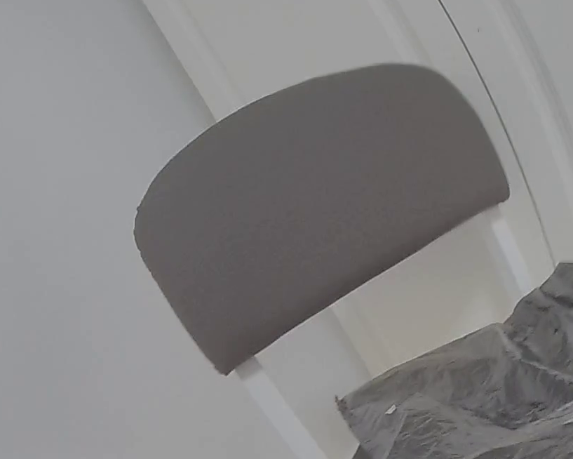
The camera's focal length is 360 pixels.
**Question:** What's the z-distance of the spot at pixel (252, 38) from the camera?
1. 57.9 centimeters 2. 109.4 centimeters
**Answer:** 1

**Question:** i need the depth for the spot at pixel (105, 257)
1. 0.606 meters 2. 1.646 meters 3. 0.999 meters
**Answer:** 1

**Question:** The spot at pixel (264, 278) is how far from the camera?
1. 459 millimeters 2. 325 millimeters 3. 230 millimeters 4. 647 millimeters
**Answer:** 2

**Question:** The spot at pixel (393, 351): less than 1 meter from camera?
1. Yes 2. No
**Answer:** 1

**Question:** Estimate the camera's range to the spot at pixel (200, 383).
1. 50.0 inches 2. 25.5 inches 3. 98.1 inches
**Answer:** 2

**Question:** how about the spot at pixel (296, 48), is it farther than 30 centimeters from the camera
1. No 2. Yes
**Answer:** 2

